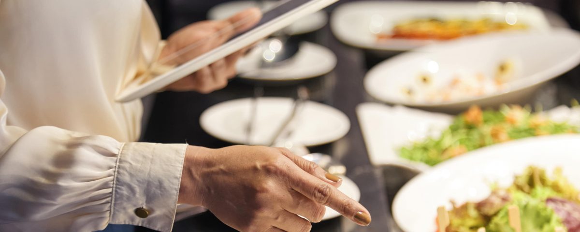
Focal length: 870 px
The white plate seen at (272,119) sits 44.1 inches from the camera.
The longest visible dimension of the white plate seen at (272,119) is 7.5 inches.
